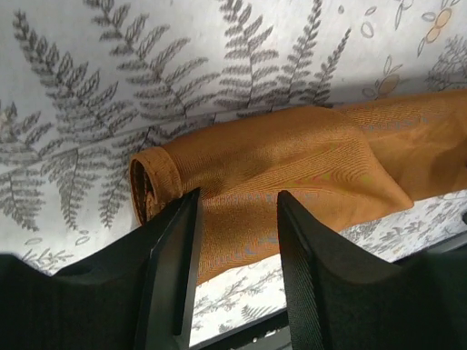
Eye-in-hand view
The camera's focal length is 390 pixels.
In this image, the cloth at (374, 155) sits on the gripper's right.
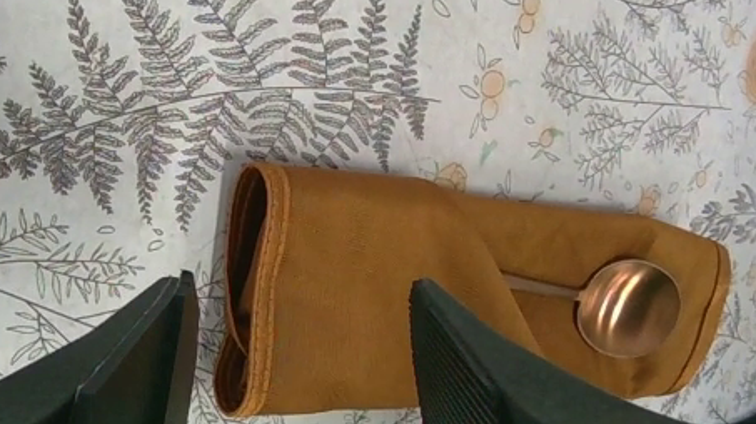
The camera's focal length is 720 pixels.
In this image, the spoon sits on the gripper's right.
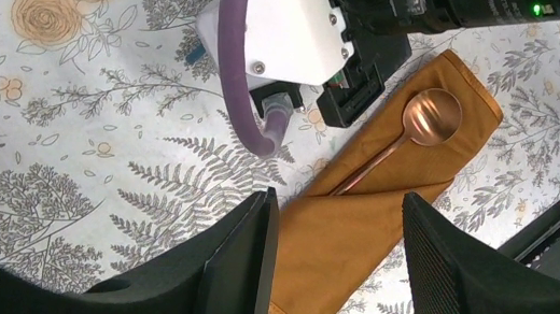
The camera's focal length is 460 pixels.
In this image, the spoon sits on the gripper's right.
